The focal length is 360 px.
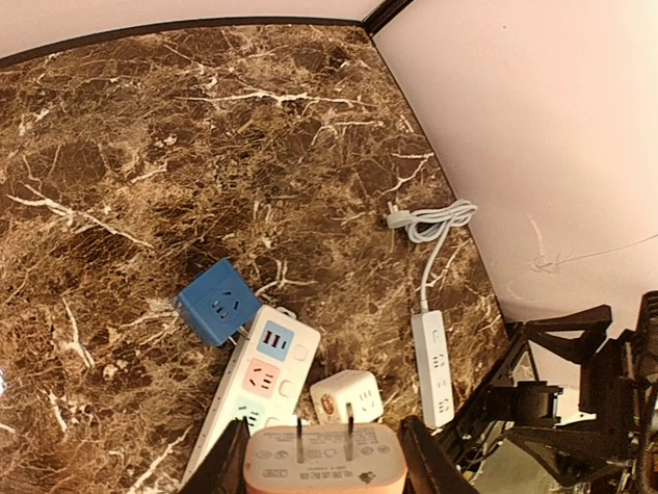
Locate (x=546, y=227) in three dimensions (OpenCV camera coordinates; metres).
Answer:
(0.413, -0.037, 0.592)

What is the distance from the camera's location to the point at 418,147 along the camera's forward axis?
616 mm

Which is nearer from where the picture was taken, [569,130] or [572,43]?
[572,43]

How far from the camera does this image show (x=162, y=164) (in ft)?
1.173

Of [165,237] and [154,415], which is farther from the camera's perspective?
[165,237]

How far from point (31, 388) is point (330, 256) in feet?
1.229

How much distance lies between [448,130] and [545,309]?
1.388 feet

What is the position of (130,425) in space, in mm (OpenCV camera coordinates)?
(-191, 174, 279)

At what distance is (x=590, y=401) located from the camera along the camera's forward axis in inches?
8.73

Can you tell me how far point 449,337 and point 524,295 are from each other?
0.847 feet

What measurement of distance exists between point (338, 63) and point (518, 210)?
0.431 metres

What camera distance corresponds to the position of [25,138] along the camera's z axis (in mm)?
270

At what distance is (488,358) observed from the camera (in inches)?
23.67

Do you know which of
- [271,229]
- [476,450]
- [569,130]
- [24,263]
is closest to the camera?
[24,263]

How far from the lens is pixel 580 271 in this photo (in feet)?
1.848

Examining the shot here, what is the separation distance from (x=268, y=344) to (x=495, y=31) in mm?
631

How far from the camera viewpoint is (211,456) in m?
0.069

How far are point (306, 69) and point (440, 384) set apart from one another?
1.693 ft

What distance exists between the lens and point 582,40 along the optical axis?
1.350ft

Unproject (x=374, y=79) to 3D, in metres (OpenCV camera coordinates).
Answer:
(0.084, -0.304, 0.598)

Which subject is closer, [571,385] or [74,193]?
[74,193]

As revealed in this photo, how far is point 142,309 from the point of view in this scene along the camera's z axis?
315mm

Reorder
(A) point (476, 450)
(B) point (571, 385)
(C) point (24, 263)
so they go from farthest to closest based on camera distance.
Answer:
(B) point (571, 385)
(A) point (476, 450)
(C) point (24, 263)
